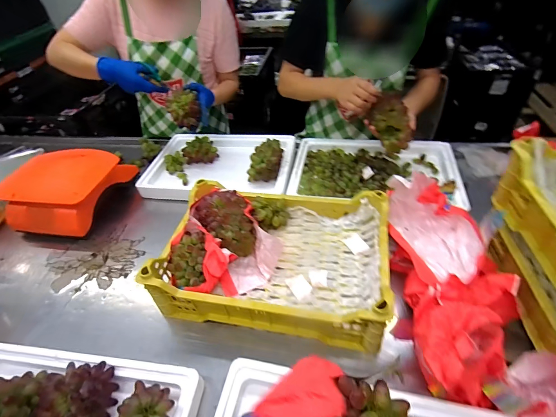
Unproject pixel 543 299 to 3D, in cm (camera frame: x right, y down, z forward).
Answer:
(43.2, 14.7, 49.6)

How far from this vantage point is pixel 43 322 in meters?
0.658

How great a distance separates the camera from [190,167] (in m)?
0.995

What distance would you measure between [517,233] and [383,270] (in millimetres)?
253

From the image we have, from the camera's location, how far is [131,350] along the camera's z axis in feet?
1.955

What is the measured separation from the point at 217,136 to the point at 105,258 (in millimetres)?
495

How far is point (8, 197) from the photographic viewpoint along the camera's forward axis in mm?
779

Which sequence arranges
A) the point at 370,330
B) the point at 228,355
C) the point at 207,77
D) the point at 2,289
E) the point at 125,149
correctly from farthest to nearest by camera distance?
the point at 125,149 > the point at 207,77 > the point at 2,289 > the point at 228,355 > the point at 370,330

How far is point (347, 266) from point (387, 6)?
2.171 feet

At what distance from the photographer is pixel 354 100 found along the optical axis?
0.751m

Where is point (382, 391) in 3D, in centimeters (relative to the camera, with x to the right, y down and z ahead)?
(11.5, 20.1, 33.5)

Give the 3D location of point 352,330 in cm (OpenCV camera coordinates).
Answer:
(13.0, 21.2, 53.3)

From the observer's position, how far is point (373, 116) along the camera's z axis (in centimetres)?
77.3

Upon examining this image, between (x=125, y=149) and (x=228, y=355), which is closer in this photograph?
(x=228, y=355)

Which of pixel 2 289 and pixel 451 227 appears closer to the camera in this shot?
pixel 451 227

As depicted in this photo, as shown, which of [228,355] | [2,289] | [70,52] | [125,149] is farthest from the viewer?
[125,149]

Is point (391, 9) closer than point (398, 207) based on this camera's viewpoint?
No

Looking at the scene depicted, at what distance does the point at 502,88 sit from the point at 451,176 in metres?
1.690

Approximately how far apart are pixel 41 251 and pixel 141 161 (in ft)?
1.328

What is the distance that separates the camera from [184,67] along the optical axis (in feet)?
3.118

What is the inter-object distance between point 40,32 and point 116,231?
1163 millimetres

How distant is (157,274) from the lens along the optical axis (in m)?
0.613

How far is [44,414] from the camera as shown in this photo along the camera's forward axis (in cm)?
43.0
